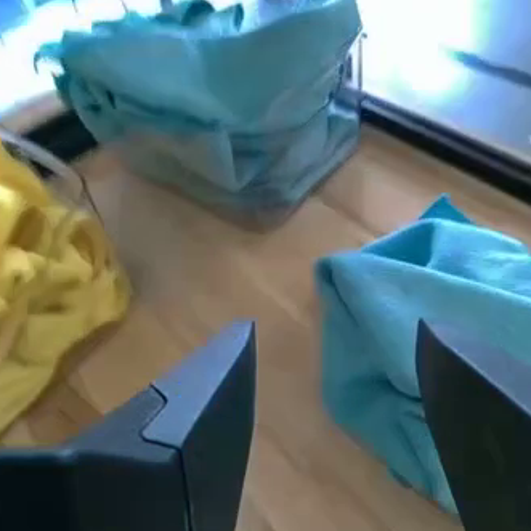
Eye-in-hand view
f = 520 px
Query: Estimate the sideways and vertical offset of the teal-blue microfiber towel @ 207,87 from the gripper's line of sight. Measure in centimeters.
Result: 7.1 cm to the left and 3.5 cm up
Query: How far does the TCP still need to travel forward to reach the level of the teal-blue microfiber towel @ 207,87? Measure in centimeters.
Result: 28.3 cm
